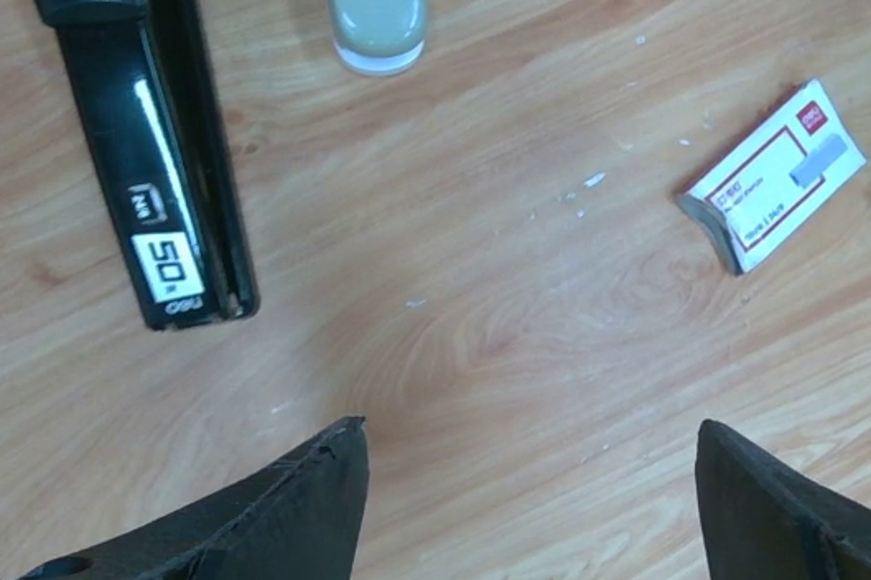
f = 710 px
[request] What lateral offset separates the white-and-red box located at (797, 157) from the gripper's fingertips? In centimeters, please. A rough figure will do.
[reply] right 10
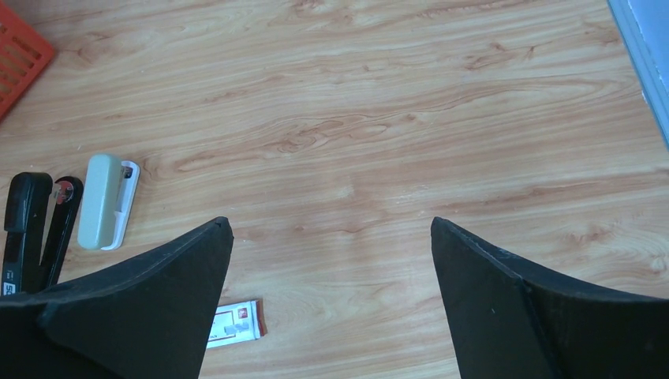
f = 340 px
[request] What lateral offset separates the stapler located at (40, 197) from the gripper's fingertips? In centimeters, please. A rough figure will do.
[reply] left 31
